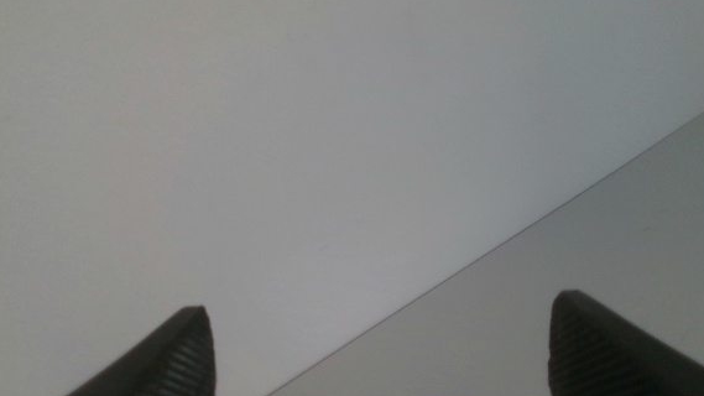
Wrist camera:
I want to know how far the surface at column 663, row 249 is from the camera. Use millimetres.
Roughly 507 mm.
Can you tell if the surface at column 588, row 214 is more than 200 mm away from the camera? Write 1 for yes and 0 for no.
1
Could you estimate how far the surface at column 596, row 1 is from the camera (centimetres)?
Looks like 52.2 cm.
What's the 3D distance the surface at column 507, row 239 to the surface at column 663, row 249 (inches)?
They're about 5.7 in apart.
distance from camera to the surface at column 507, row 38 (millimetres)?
Close to 493 mm.
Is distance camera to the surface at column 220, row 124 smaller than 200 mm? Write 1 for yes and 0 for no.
0
